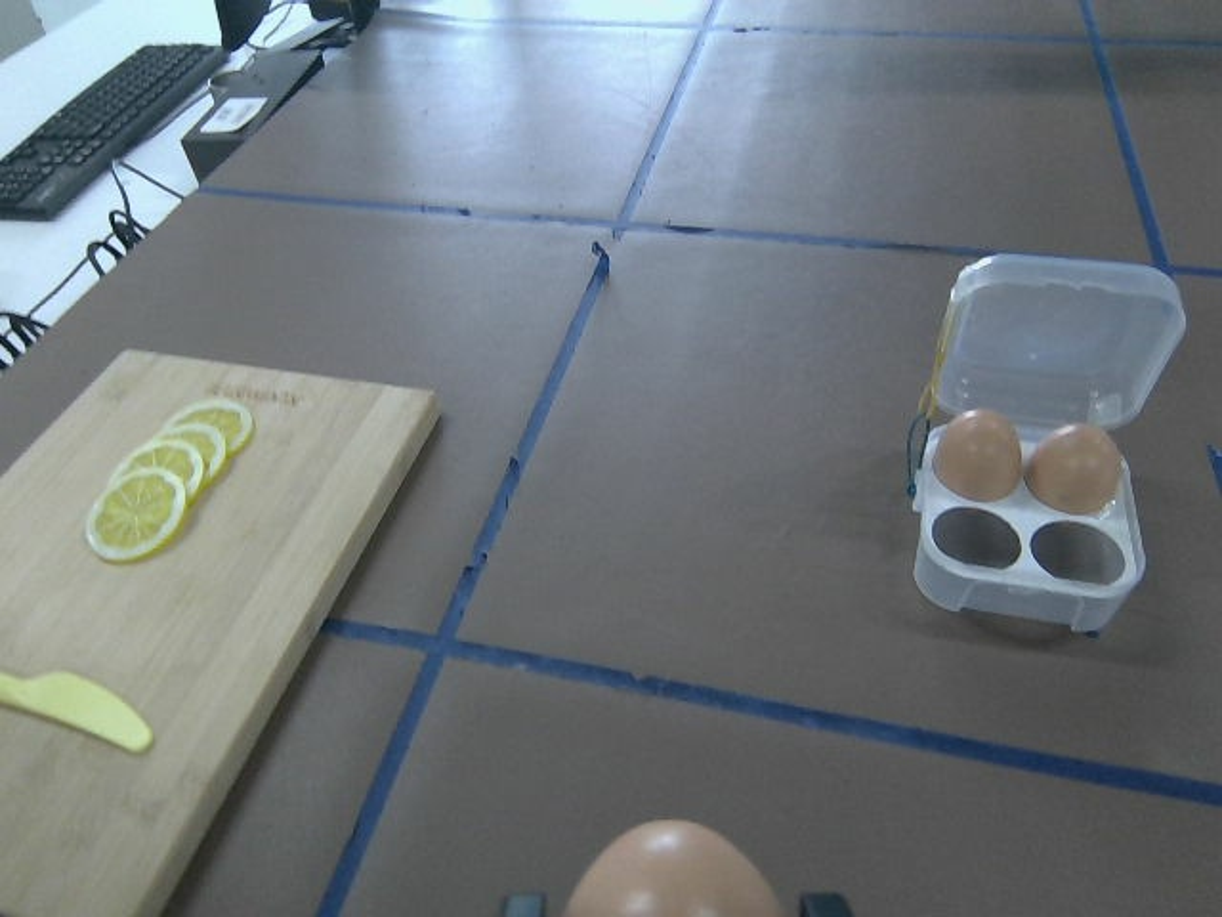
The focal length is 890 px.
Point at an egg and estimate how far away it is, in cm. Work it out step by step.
Position in the image: (978, 459)
Edge pixels: (978, 409), (978, 501)
Size in pixels = 501 - 409 = 92 px
Actual size ≈ 4.6 cm
Distance from the camera = focal length · actual size / size in pixels = 890 · 4.6 / 92 = 44.5 cm
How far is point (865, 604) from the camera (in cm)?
44.8
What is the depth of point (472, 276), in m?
0.670
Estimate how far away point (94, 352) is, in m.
0.649
